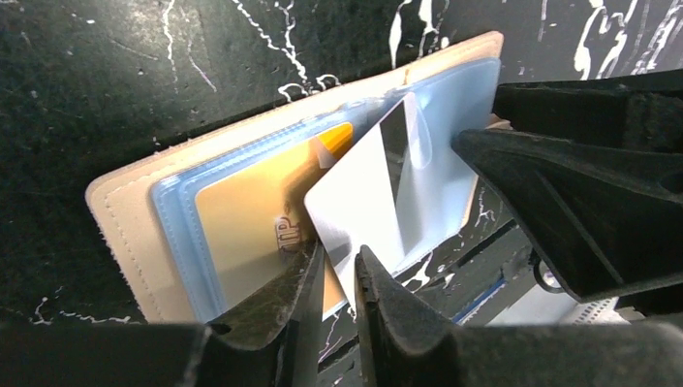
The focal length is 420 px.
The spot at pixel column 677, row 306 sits 136 millimeters from the camera.
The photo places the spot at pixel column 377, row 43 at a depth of 133 millimeters.
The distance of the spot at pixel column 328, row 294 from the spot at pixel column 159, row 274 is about 74 millimeters.
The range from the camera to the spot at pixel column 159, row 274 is 116 millimeters.
